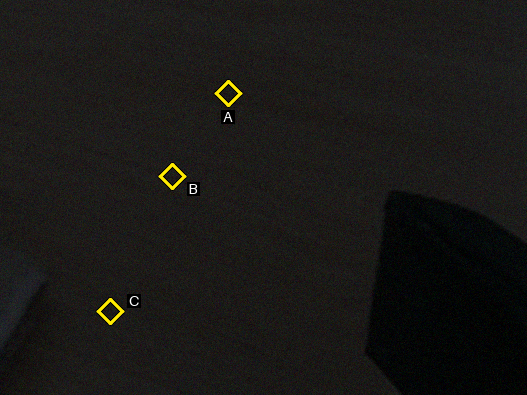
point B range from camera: 0.276 m.
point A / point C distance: 0.123 m.
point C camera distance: 0.229 m.
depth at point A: 0.314 m.
